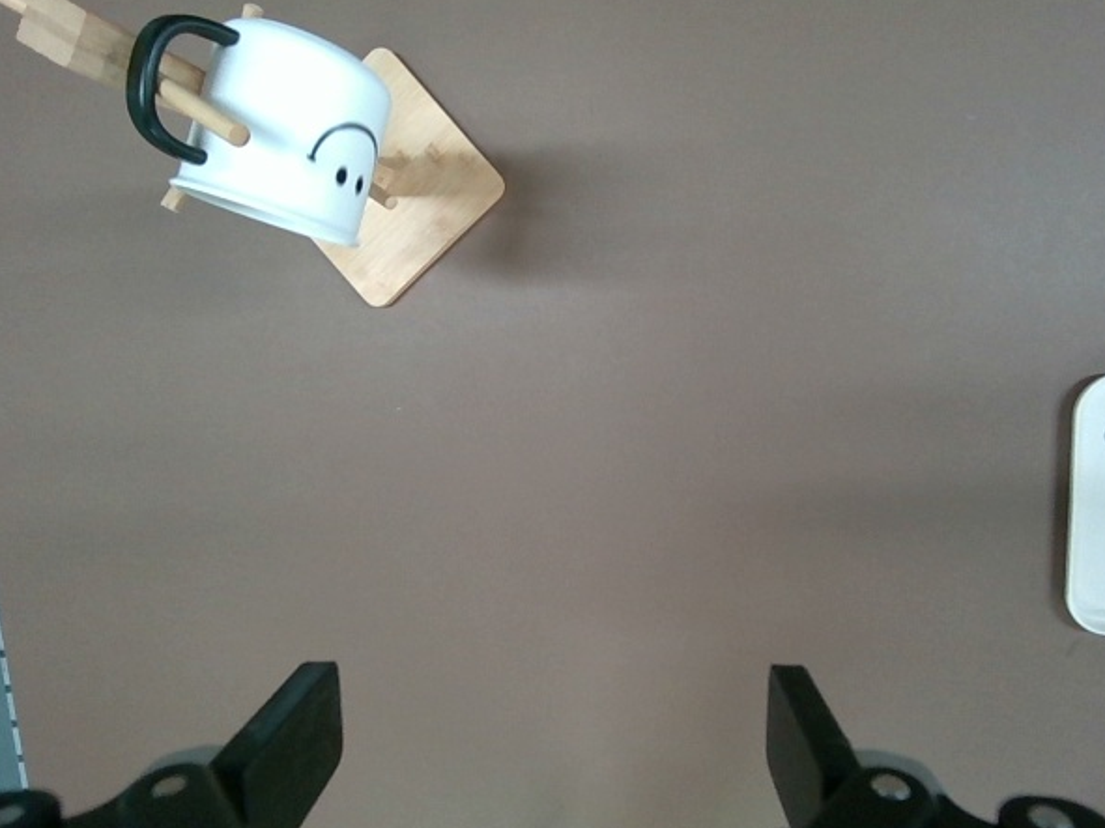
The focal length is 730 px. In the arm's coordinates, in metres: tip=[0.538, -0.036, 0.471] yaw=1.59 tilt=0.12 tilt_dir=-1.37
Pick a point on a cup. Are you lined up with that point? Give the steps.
Cup: pixel (315, 105)
Where the gripper would land: (655, 439)
Gap right in the image ≈ -0.145 m
Gap up in the image ≈ 0.200 m
Image right, in the arm's axes = (cos(yaw), sin(yaw)) = (cos(1.59), sin(1.59)) = (-0.019, 1.000)
Image up, in the arm's axes = (-sin(yaw), cos(yaw)) = (-1.000, -0.019)
Move = gap right × image right + gap up × image up = -0.145 × (-0.019, 1.000) + 0.200 × (-1.000, -0.019) = (-0.197, -0.149) m
Goal = tip + move = (0.538, -0.036) + (-0.197, -0.149) = (0.341, -0.185) m
Length of the move = √((-0.197)² + (-0.149)²) = 0.247 m
Lined up (within 0.02 m)? 0.247 ≥ 0.02, so no
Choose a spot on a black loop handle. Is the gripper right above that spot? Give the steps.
Black loop handle: pixel (152, 43)
Where the gripper would land: (655, 439)
Gap right in the image ≈ -0.200 m
Gap up in the image ≈ 0.218 m
Image right, in the arm's axes = (cos(yaw), sin(yaw)) = (cos(1.59), sin(1.59)) = (-0.019, 1.000)
Image up, in the arm's axes = (-sin(yaw), cos(yaw)) = (-1.000, -0.019)
Move = gap right × image right + gap up × image up = -0.200 × (-0.019, 1.000) + 0.218 × (-1.000, -0.019) = (-0.214, -0.204) m
Goal = tip + move = (0.538, -0.036) + (-0.214, -0.204) = (0.324, -0.240) m
Length of the move = √((-0.214)² + (-0.204)²) = 0.296 m
Lined up (within 0.02 m)? 0.296 ≥ 0.02, so no
